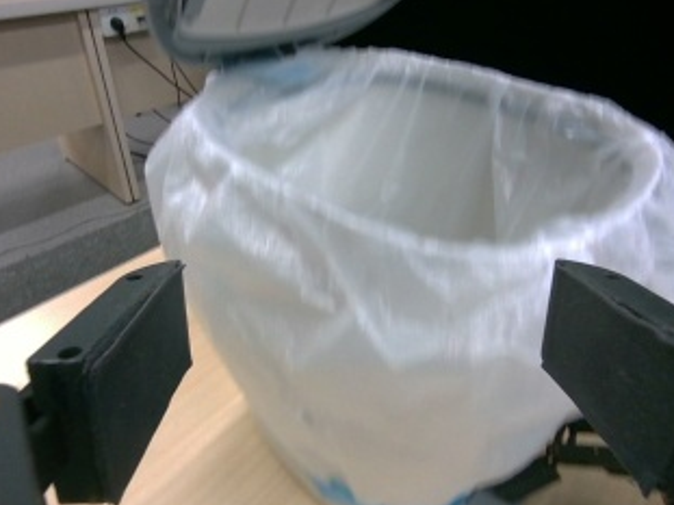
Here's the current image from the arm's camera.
1. closer to camera: the spot at (113, 404) or the spot at (404, 332)?
the spot at (113, 404)
2. distance the spot at (376, 373) and the spot at (404, 332)
~0.7 inches
3. Checking: how far is the spot at (607, 135) from my camera right now?
~9.5 inches
4. Figure out whether the spot at (241, 189) or the spot at (122, 334) is nearer the camera.
the spot at (122, 334)
5. Compute the depth of the spot at (601, 230) in camera coordinates.
~6.1 inches
6. Say the depth of the spot at (376, 373).
~6.0 inches
